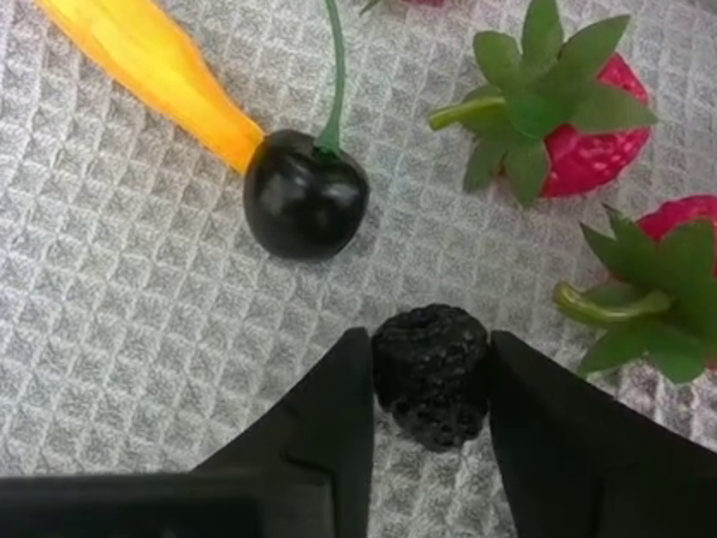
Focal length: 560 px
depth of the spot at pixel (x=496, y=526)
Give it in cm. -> 10.2 centimeters.
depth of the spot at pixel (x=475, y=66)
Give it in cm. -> 12.3 centimeters.
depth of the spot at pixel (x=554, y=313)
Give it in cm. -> 11.2 centimeters.
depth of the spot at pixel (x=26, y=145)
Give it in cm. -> 11.9 centimeters.
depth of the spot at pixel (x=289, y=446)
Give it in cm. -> 6.5 centimeters.
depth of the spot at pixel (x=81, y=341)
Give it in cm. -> 11.2 centimeters.
